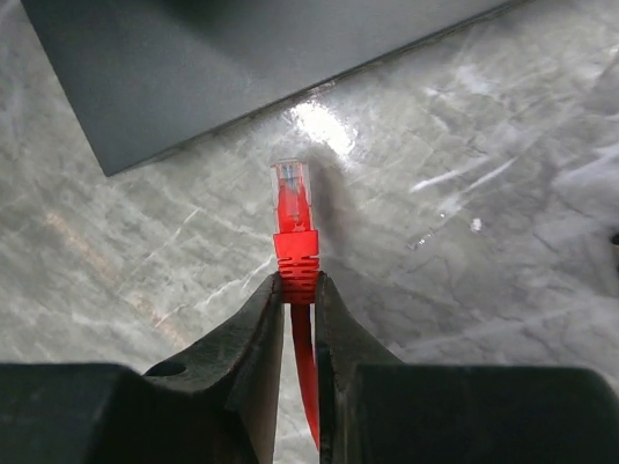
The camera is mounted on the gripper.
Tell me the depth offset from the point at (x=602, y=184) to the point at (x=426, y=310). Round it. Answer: Approximately 3 cm.
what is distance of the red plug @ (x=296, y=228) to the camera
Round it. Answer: 14 cm, roughly.
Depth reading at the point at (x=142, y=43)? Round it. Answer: I'd estimate 13 cm.
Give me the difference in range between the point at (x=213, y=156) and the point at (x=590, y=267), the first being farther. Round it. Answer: It's 3 cm farther away.
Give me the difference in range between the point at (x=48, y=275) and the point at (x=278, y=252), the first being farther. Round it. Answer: By about 8 cm.
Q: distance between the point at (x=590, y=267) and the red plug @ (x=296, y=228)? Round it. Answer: Estimated: 9 cm.
